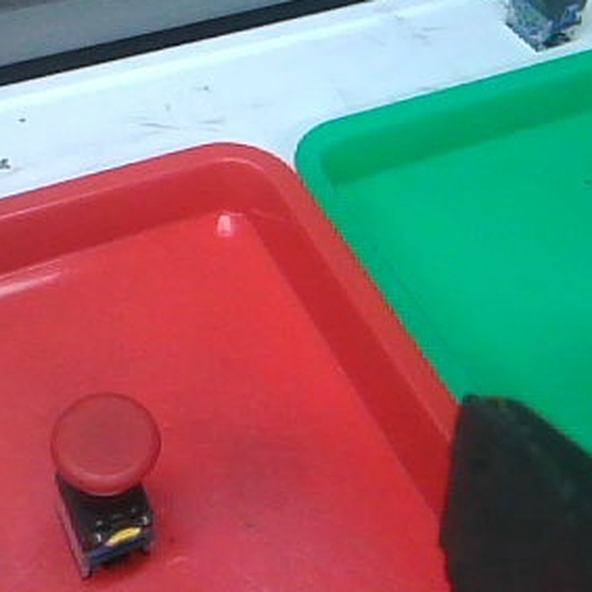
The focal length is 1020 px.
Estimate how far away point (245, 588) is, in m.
0.40
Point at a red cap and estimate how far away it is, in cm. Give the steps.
Pixel: (103, 442)
Edge pixels: (53, 444), (160, 444)
Apparent size = 160 − 53 = 107 px
True size ≈ 3.7 cm
Distance from the camera = focal length × true size / apparent size = 1020 × 3.7 / 107 = 35.3 cm
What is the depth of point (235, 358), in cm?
47.5
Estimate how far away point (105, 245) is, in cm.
51.3
